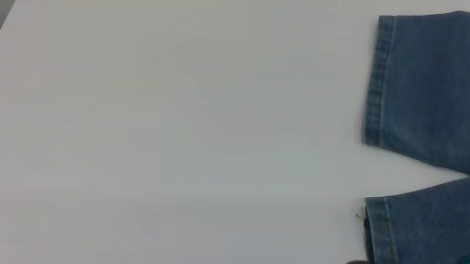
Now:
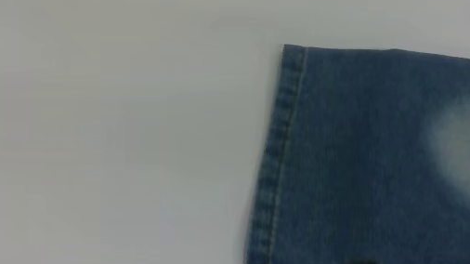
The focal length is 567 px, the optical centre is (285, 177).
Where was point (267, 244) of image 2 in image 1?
[377, 124]
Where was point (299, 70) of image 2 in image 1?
[391, 29]
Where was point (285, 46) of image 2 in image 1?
[380, 16]
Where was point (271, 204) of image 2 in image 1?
[378, 104]
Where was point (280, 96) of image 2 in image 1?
[378, 45]
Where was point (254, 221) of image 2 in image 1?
[367, 112]
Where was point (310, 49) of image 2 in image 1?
[398, 17]
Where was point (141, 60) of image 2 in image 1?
[282, 31]
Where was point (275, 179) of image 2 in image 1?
[380, 91]
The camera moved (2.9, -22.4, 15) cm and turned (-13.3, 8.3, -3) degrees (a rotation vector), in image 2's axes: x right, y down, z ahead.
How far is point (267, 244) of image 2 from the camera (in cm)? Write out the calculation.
In image 1: (377, 124)
Lens distortion: small
Without the rotation = (377, 124) rotated by (13.3, -8.3, 3) degrees = (302, -10)
Disparity in y = -10 - 244 = -254 px
Pixels from centre = -10 - 177 = -187 px
Depth = (focal length * move down - pixels from centre * move ahead) / disparity = (567 * (-22.4) - (-187) * 15) / (-254) = (-12700.8 - (-2805)) / (-254) = -9895.8 / (-254) = 39.0 cm
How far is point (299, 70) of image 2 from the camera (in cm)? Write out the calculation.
In image 1: (391, 29)
Lens distortion: small
Without the rotation = (391, 29) rotated by (13.3, -8.3, 3) degrees = (325, -115)
Disparity in y = -115 - 70 = -185 px
Pixels from centre = -115 - 177 = -292 px
Depth = (focal length * move down - pixels from centre * move ahead) / disparity = (567 * (-22.4) - (-292) * 15) / (-185) = (-12700.8 - (-4380)) / (-185) = -8320.8 / (-185) = 45.0 cm
